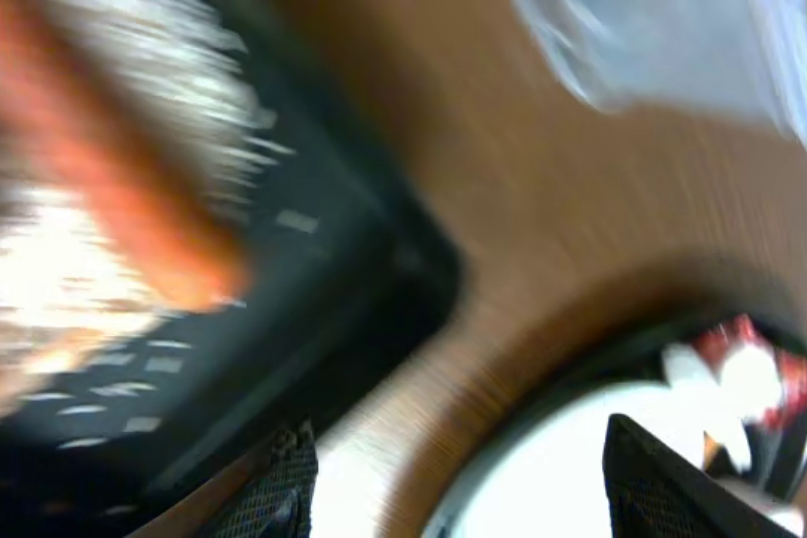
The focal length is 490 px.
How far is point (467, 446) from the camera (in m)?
0.264
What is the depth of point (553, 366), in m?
0.269
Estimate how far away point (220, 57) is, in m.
0.149
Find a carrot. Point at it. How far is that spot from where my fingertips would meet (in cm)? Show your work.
Where the fingertips would meet: at (457, 441), depth ≈ 9.5 cm
Carrot: at (65, 114), depth ≈ 12.0 cm
Forward = object depth − fingertip depth = 12.0 − 9.5 = 2.5 cm
Right of the fingertips ≈ -9.9 cm
Down from the fingertips ≈ -7.3 cm
Distance = √(forward² + right² + down²) = √(2.5² + (-9.9)² + (-7.3)²) = 12.6 cm
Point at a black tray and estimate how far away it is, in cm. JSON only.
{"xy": [350, 299], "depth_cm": 20.1}
